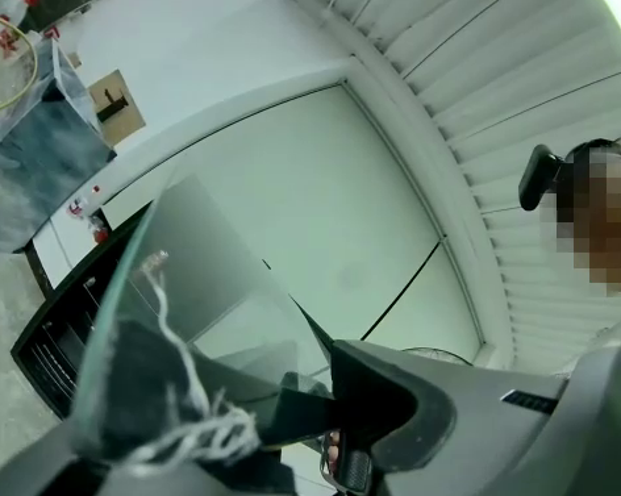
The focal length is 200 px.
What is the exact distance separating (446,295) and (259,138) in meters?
2.126

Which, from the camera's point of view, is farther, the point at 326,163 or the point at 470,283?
the point at 470,283

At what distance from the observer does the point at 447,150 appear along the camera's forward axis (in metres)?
1.381

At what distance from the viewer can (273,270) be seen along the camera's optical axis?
114.8cm

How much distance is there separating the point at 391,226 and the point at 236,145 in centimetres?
126.0

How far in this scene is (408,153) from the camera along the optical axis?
150.1 centimetres

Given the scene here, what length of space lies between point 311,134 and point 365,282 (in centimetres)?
112.5

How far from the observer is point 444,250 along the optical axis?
173.4 centimetres

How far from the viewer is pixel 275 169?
3.928 feet

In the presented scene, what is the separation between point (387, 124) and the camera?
1.469 meters

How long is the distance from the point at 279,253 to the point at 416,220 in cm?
123.0

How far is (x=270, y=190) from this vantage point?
117.8cm

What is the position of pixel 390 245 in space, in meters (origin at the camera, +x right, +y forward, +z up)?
(0.619, 1.479, 0.020)

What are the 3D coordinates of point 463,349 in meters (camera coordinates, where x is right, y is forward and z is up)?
(1.799, 1.843, -1.197)

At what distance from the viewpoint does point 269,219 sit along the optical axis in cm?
116.4

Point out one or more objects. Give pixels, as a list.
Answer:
- frayed white thread (198, 426)
- fridge (51, 333)
- shelf (190, 294)

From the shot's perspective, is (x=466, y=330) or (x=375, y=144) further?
(x=466, y=330)

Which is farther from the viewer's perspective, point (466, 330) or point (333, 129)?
point (466, 330)
